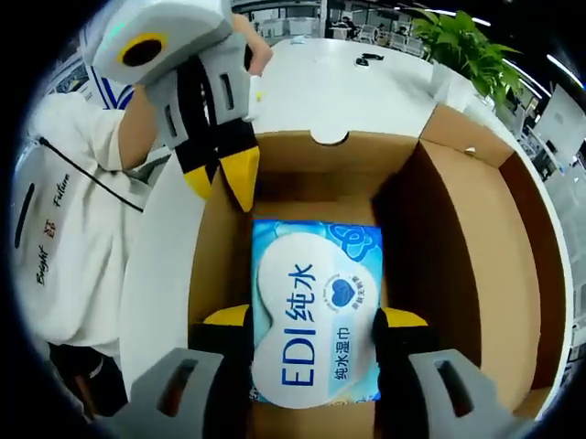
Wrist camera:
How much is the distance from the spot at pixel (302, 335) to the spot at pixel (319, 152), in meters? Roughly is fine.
Approx. 0.13 meters
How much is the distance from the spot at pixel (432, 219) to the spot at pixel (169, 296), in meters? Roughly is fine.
Approx. 0.26 meters
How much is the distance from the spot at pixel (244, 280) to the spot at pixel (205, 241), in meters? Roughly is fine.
Approx. 0.07 meters
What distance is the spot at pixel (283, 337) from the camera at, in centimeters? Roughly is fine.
Approx. 9 centimeters
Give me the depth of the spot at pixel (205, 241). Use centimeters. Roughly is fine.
Approx. 10 centimeters
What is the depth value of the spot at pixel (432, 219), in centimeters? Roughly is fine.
Approx. 12 centimeters
